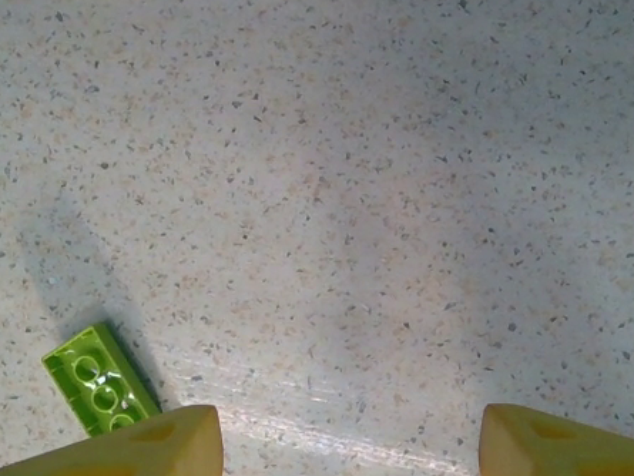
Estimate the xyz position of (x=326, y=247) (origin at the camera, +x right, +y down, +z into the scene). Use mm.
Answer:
(5, 4, 256)

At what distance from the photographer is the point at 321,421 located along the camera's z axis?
0.26m

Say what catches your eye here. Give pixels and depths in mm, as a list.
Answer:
- stray lime lego (100, 381): 268 mm

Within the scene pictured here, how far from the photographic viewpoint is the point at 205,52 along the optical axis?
10.17 inches

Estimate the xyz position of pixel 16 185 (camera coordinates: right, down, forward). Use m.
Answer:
(-0.147, -0.026, 0.278)

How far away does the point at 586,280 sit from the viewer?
23.9cm

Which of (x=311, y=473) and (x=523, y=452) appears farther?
(x=311, y=473)

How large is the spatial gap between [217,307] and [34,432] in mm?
116

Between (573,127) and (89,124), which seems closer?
(573,127)

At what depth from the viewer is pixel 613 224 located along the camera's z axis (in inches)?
9.26

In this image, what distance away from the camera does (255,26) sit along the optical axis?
10.00 inches

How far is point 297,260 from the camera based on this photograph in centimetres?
25.8

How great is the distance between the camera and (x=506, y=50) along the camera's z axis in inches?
9.34

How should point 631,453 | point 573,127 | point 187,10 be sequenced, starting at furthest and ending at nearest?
point 187,10, point 573,127, point 631,453

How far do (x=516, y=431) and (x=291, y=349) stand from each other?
191 mm

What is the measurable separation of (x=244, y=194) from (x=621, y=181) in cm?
16.7

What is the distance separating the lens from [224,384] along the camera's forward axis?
10.54 inches

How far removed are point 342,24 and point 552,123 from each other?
0.10 metres
